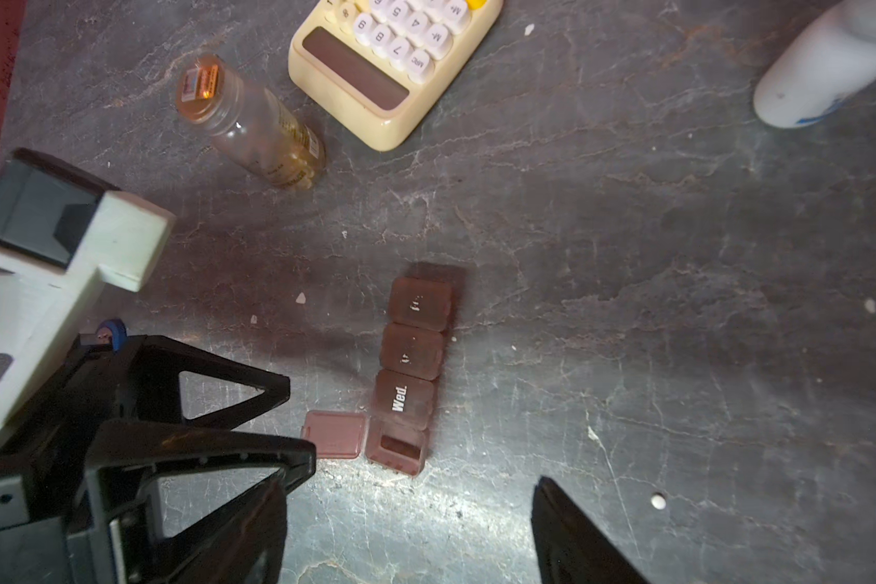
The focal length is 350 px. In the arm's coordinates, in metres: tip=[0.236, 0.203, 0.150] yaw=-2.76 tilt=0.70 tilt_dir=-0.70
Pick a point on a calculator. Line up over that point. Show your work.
Calculator: pixel (377, 55)
Going straight down, the gripper lands at: (482, 415)
Offset right in the image ~ -0.062 m
Offset up in the image ~ 0.237 m
Image right, in the arm's axes = (cos(yaw), sin(yaw)) = (cos(-2.76), sin(-2.76)) = (-0.928, -0.372)
Image up, in the arm's axes = (-sin(yaw), cos(yaw)) = (0.372, -0.928)
Move = offset right * image right + offset up * image up = -0.062 * (-0.928, -0.372) + 0.237 * (0.372, -0.928) = (0.146, -0.197) m
Goal = tip + move = (0.236, 0.203) + (0.146, -0.197) = (0.382, 0.006) m
Distance to move = sqrt(0.146**2 + (-0.197)**2) = 0.245 m
Lined up before moving (within 0.02 m)? 0.245 >= 0.02, so no
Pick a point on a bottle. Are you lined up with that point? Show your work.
Bottle: pixel (252, 128)
Going straight down, the gripper lands at: (482, 415)
Offset right in the image ~ -0.124 m
Offset up in the image ~ 0.168 m
Image right, in the arm's axes = (cos(yaw), sin(yaw)) = (cos(-2.76), sin(-2.76)) = (-0.928, -0.372)
Image up, in the arm's axes = (-sin(yaw), cos(yaw)) = (0.372, -0.928)
Move = offset right * image right + offset up * image up = -0.124 * (-0.928, -0.372) + 0.168 * (0.372, -0.928) = (0.178, -0.110) m
Goal = tip + move = (0.236, 0.203) + (0.178, -0.110) = (0.414, 0.093) m
Distance to move = sqrt(0.178**2 + (-0.110)**2) = 0.209 m
Lined up (within 0.02 m)? 0.209 >= 0.02, so no
